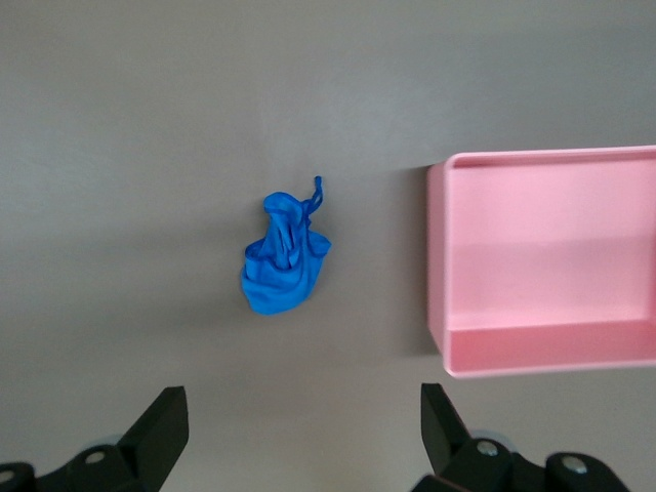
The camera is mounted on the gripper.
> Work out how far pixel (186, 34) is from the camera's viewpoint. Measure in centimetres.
about 45.1 centimeters
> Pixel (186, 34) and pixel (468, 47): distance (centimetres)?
about 32.9 centimeters
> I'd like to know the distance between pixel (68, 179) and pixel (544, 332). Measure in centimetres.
about 63.3 centimeters
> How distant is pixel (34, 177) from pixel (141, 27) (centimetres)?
about 22.2 centimeters
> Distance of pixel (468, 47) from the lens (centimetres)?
about 46.3 centimeters
